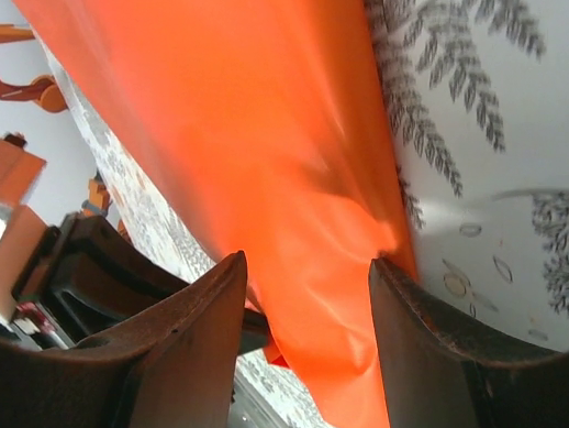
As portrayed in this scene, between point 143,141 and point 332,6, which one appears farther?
point 143,141

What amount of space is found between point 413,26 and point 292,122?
49 millimetres

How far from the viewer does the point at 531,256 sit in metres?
0.09

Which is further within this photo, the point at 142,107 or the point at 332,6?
the point at 142,107

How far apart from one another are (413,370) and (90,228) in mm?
191

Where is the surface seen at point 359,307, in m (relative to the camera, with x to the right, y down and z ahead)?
(0.028, 0.034, 0.157)

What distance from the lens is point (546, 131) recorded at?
79mm

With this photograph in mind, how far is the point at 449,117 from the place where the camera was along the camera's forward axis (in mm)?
96

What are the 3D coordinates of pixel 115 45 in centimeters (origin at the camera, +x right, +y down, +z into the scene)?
(-7.3, -7.3, 19.1)

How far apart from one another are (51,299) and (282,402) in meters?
0.23

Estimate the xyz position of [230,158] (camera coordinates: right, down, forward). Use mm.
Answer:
(-21, -22, 170)

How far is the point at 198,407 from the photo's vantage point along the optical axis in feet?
0.30

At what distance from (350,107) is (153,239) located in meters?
0.49

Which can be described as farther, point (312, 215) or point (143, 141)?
point (143, 141)

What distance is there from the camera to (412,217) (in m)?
0.12

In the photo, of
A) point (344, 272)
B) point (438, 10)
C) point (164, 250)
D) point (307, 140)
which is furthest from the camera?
point (164, 250)

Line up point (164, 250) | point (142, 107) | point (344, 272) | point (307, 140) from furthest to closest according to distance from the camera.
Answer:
point (164, 250)
point (142, 107)
point (344, 272)
point (307, 140)

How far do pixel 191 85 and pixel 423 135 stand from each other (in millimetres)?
95

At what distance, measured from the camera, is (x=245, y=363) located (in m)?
0.42

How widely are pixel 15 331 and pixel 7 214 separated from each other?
0.199 ft

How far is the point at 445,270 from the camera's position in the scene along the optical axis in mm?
121

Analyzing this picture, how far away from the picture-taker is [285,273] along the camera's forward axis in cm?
18.5

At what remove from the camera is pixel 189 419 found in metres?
0.08
